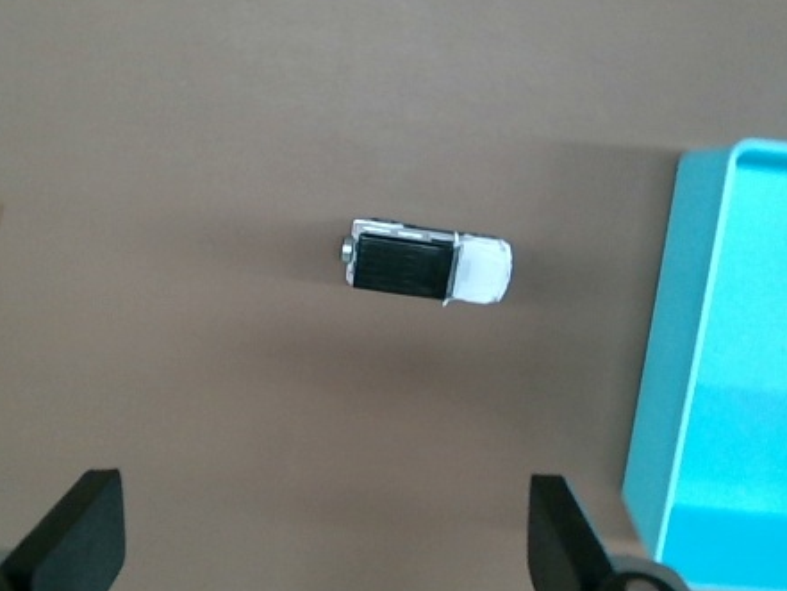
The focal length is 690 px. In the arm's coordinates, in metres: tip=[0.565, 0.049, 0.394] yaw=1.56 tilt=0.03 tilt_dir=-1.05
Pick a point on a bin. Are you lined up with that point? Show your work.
Bin: at (679, 345)
Where the gripper would land: (371, 259)
Gap right in the picture ~ 0.222 m
Gap up in the picture ~ -0.064 m
Picture right, in the arm's axes = (cos(yaw), sin(yaw)) = (cos(1.56), sin(1.56)) = (0.011, 1.000)
Picture up, in the arm's axes = (-sin(yaw), cos(yaw)) = (-1.000, 0.011)
Move = gap right * picture right + gap up * picture up = 0.222 * (0.011, 1.000) + (-0.064) * (-1.000, 0.011) = (0.066, 0.221) m
Target = tip + move = (0.565, 0.049) + (0.066, 0.221) = (0.631, 0.270) m
Distance to move = sqrt(0.066**2 + 0.221**2) = 0.231 m
Lined up (within 0.02 m)? 0.231 >= 0.02, so no
